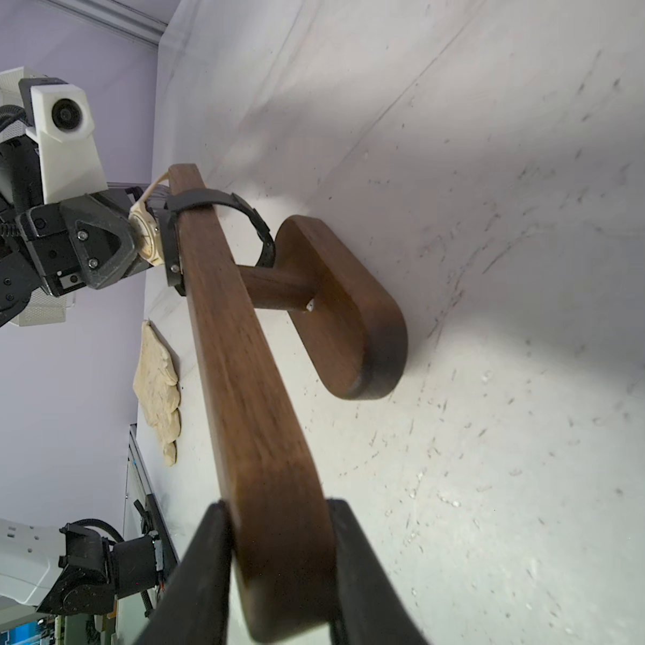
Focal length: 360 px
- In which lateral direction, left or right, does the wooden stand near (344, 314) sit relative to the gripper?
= right
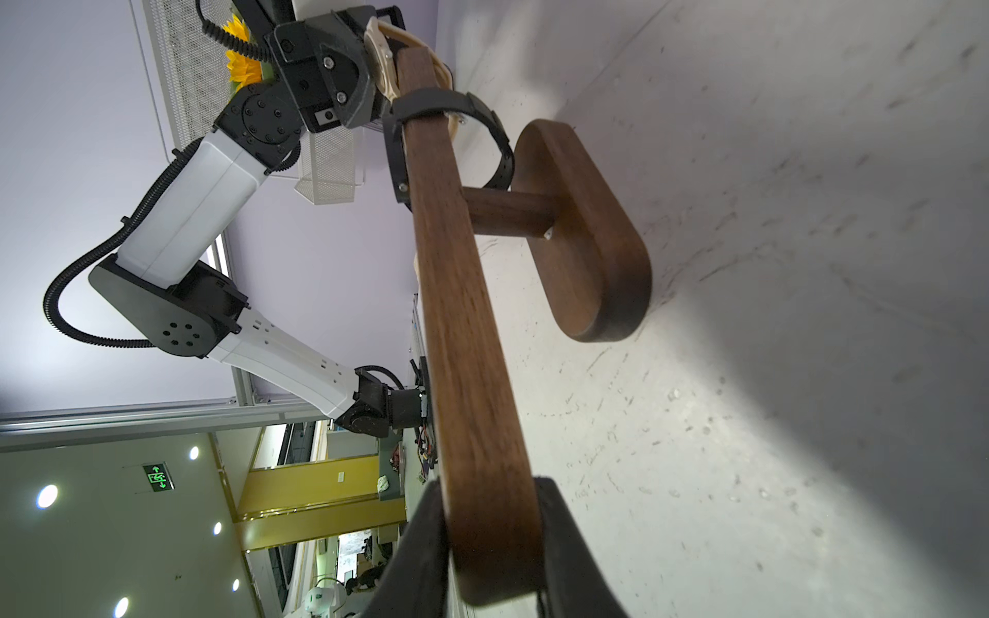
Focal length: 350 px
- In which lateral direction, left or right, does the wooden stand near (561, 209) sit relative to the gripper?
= right
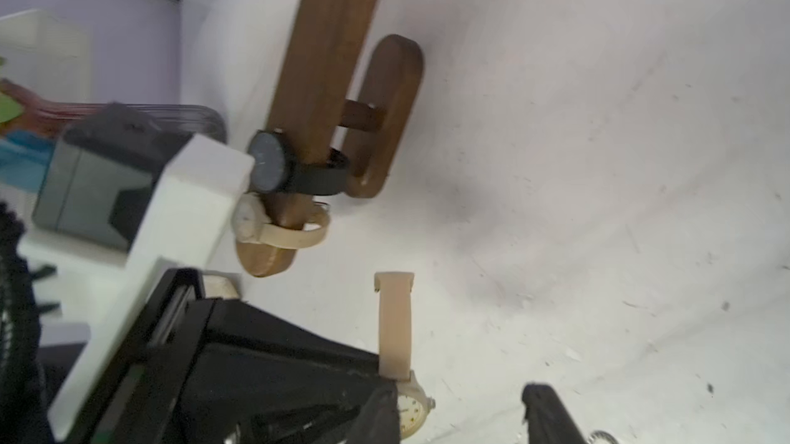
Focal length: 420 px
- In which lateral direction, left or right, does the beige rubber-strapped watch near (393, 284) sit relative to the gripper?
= left
